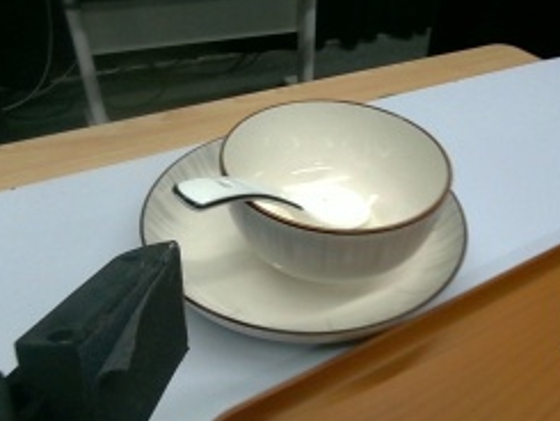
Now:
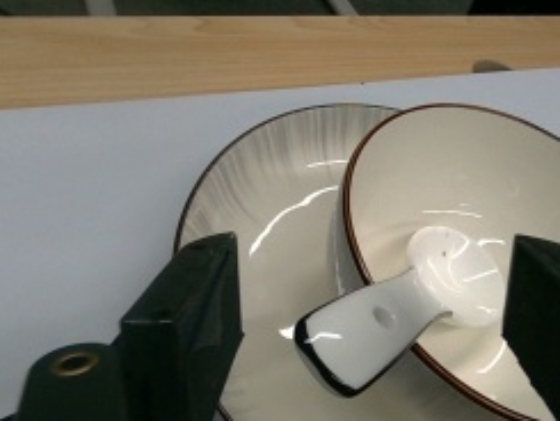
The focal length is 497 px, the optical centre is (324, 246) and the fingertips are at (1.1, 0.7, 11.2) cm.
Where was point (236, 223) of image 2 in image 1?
[174, 232]
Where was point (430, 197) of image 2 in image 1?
[292, 163]
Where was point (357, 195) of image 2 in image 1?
[233, 170]
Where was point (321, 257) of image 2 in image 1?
[234, 229]
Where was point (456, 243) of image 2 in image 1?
[324, 189]
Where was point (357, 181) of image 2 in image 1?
[231, 163]
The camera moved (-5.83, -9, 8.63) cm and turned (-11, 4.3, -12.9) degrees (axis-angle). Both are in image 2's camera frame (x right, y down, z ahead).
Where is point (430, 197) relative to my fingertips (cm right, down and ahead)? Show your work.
Same point in image 1: (292, 163)
Lens distortion: small
With the camera's turn undone = (292, 163) rotated by (11, -4.3, 12.9) degrees = (283, 50)
Parallax in x = 283 - 430 = -147 px
Pixels from centre = 283 - 324 = -41 px
Depth = (focal length * move right - pixels from centre * move ahead) / parallax = (497 * (-5.83) - (-41) * 8.63) / (-147) = (-2897.51 - (-353.83)) / (-147) = -2543.68 / (-147) = 17.3 cm
Right of the camera = (x - centre x) * depth / focal length = (430 - 324) * 17.3 / 497 = 3.7 cm
Down from the camera = (y - centre y) * depth / focal length = (197 - 246) * 17.3 / 497 = -1.7 cm
From the fingertips = (right, down, depth) - fingertips = (3.7, -1.7, 17.3) - (1.1, 0.7, 11.2) = (2.6, -2.4, 6.1) cm
Between the fingers? no
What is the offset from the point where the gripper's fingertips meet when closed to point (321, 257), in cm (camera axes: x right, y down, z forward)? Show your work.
Same point in image 1: (234, 229)
Lens distortion: small
With the camera's turn undone = (234, 229) rotated by (11, -4.3, 12.9) degrees = (209, 106)
Parallax in y = 106 - 257 = -151 px
Pixels from centre = 106 - 246 = -140 px
Depth = (focal length * move down - pixels from centre * move ahead) / parallax = (497 * (-9) - (-140) * 8.63) / (-151) = (-4473 - (-1208.2)) / (-151) = -3264.8 / (-151) = 21.6 cm
Right of the camera = (x - centre x) * depth / focal length = (321 - 324) * 21.6 / 497 = -0.1 cm
Down from the camera = (y - centre y) * depth / focal length = (257 - 246) * 21.6 / 497 = 0.5 cm
From the fingertips = (right, down, depth) - fingertips = (-0.1, 0.5, 21.6) - (1.1, 0.7, 11.2) = (-1.2, -0.2, 10.4) cm
Between the fingers? no
